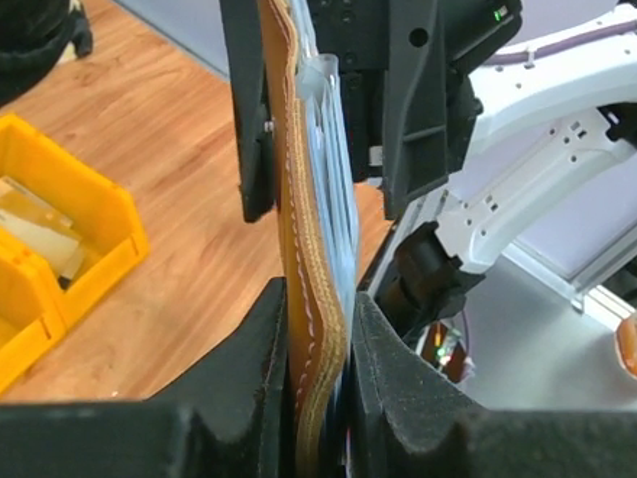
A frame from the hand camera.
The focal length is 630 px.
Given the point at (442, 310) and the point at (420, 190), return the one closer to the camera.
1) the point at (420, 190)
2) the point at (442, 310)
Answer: 1
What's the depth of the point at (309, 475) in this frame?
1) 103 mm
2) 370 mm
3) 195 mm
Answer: 1
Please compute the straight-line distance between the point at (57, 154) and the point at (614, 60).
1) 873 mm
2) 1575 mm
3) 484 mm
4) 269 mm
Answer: 3
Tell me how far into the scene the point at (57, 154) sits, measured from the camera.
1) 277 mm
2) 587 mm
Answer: 2
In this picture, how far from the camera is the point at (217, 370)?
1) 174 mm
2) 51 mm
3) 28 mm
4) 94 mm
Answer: 4
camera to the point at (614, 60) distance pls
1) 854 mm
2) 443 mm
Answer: 2
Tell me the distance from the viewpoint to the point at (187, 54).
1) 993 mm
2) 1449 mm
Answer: 1
